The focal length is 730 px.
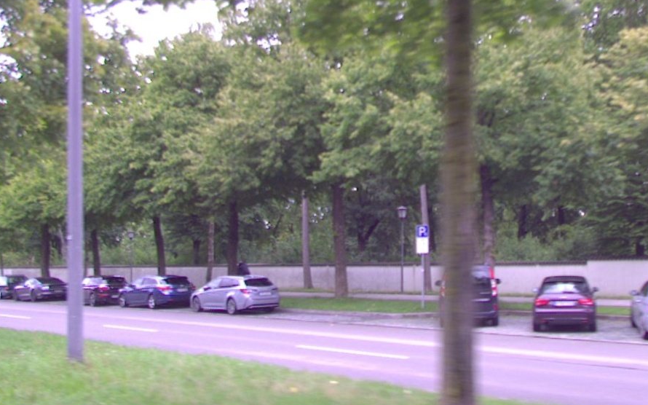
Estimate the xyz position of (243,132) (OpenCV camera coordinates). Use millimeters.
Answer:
(-2781, -2431, 27423)

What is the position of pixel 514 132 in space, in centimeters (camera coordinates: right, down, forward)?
(626, -226, 2344)

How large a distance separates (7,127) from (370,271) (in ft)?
104

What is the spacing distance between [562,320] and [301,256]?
35.1 m

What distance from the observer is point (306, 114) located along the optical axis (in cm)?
2771

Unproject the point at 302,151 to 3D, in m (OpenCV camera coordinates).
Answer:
(-0.70, -1.82, 27.82)

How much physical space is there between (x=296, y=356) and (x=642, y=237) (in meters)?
22.3

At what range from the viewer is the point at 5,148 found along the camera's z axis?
46.7ft

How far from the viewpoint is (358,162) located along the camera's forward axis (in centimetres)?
2415

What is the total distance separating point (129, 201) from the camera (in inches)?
1547

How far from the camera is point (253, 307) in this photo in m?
27.7

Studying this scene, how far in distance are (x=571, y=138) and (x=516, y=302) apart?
1058cm

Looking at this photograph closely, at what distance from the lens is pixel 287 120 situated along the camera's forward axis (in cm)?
2695

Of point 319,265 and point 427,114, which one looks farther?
point 319,265

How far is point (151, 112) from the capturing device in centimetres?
3575

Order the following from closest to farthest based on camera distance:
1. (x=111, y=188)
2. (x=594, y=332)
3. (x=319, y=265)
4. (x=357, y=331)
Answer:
(x=594, y=332)
(x=357, y=331)
(x=111, y=188)
(x=319, y=265)

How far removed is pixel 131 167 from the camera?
33.7 m

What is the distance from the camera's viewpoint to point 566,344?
16161 millimetres

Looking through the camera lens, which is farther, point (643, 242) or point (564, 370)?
point (643, 242)

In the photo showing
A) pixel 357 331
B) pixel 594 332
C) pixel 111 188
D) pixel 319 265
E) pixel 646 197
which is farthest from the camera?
pixel 319 265

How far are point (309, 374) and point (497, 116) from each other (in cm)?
1543

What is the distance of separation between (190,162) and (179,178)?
2947 millimetres

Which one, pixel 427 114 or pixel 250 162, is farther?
pixel 250 162
